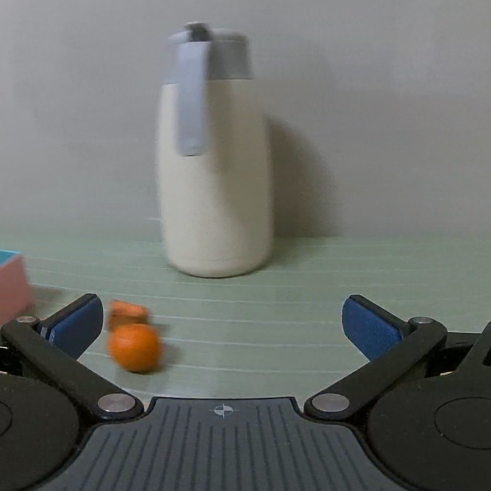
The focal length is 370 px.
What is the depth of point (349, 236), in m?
0.492
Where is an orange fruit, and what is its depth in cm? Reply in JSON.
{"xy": [133, 345], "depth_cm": 24.0}
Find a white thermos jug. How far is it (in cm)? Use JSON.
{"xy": [209, 84], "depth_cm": 33.3}
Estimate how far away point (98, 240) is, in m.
0.536
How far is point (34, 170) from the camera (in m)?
0.583
